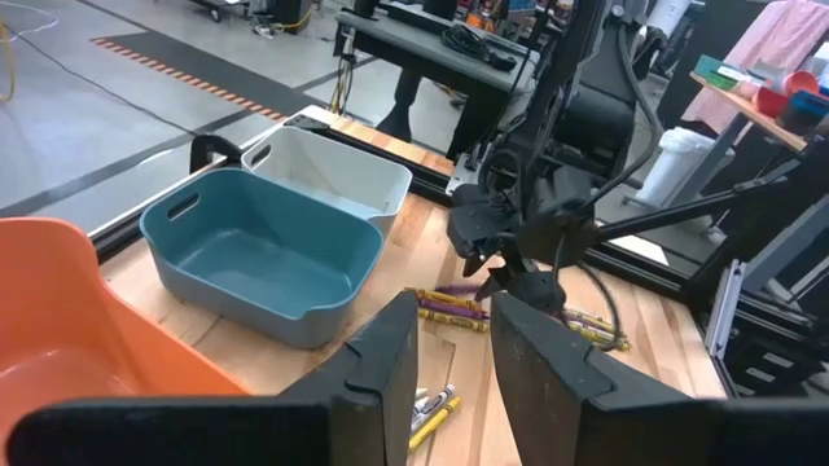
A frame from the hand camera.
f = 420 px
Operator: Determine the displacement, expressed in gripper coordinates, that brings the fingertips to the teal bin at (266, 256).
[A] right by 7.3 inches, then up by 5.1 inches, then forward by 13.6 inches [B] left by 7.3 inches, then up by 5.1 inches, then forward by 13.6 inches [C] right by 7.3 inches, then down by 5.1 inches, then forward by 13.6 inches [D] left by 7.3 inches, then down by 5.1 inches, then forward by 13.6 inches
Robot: D
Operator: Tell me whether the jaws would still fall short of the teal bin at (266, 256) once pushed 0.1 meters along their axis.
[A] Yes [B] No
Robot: A
